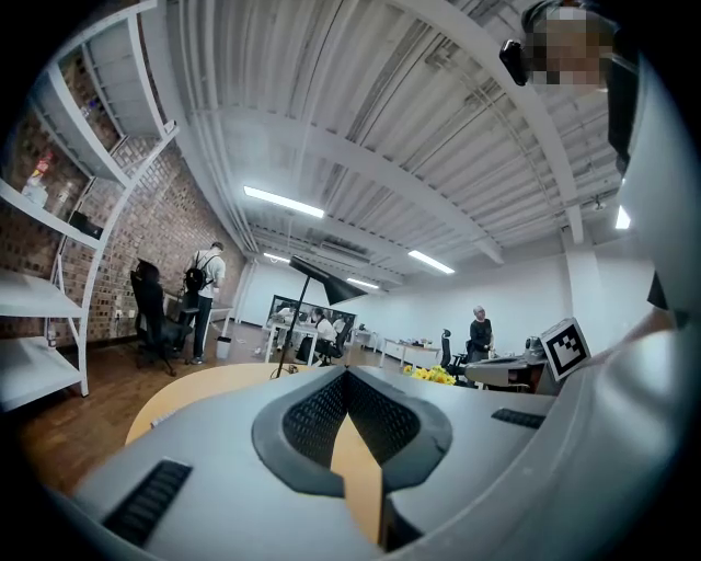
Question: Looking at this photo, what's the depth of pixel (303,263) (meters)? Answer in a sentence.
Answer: Relative to the camera, pixel (303,263) sits at a depth of 0.566m.

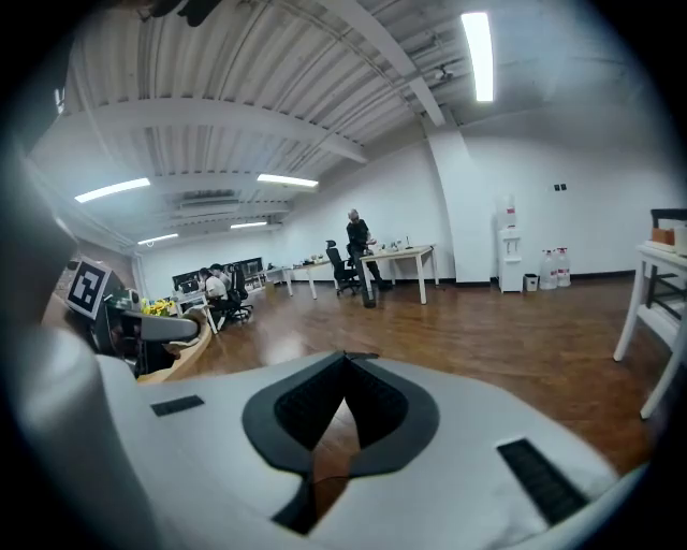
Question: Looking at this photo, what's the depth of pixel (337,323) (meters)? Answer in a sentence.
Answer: Relative to the camera, pixel (337,323) sits at a depth of 2.005m.

